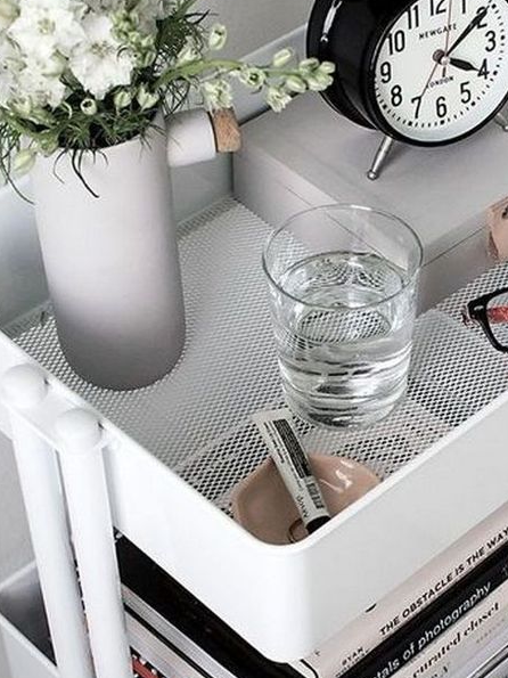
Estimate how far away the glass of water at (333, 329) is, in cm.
84.3
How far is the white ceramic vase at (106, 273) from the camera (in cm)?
79.7
